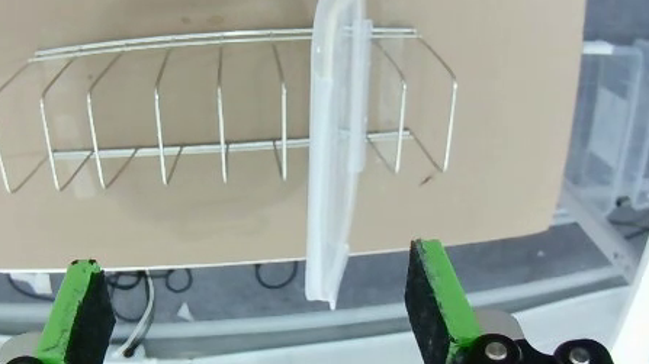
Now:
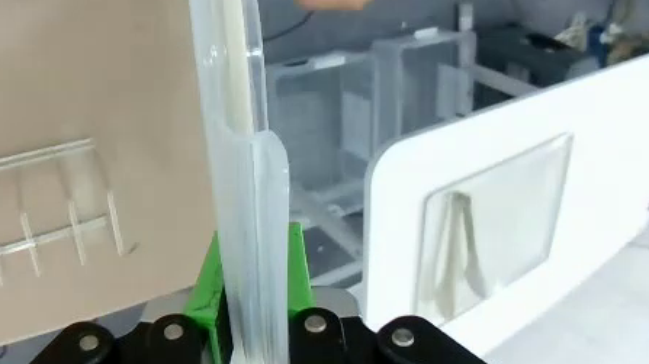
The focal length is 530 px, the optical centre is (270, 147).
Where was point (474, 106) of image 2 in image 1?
out of view
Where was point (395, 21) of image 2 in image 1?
out of view
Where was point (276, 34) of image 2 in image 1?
hidden
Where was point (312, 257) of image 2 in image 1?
[529, 260]
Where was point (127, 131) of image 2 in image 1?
[457, 29]
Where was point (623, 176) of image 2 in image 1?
out of view
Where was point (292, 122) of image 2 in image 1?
hidden
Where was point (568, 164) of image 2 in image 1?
out of view
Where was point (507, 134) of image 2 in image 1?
out of view
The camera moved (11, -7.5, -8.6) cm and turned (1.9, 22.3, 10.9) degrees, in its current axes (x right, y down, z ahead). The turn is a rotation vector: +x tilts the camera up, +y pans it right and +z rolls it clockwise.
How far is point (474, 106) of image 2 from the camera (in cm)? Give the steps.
In image 1: out of view, so can't triangulate
Estimated depth ~ 192.0 cm
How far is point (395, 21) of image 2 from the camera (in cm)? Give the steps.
In image 1: out of view, so can't triangulate
Estimated depth ~ 171.8 cm
